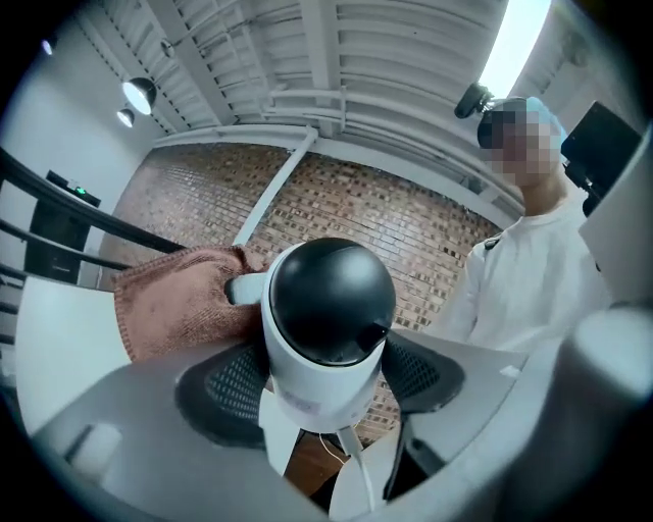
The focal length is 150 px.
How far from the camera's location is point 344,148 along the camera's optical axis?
141.7 centimetres

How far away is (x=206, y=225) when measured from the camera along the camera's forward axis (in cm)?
136.5

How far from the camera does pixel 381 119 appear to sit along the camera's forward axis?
3.344ft

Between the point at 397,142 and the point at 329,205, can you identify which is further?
the point at 397,142

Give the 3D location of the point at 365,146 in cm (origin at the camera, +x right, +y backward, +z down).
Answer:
(50.4, -168.8, -142.0)

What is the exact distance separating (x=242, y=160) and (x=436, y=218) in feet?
7.105

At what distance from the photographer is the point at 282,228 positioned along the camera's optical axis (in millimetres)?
1262

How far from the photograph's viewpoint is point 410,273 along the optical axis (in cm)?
108.3

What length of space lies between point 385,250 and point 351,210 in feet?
1.401

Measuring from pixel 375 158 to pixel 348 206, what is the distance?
0.648 m

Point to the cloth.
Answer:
(172, 303)

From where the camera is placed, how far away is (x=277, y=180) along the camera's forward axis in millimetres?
1191

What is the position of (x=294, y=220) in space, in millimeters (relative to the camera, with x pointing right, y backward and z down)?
(-268, -1268, -311)

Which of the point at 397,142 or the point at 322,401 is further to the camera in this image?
the point at 397,142

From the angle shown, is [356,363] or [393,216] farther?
[393,216]

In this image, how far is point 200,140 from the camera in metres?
1.817

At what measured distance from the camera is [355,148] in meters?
1.405

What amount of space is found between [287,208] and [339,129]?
1.224m
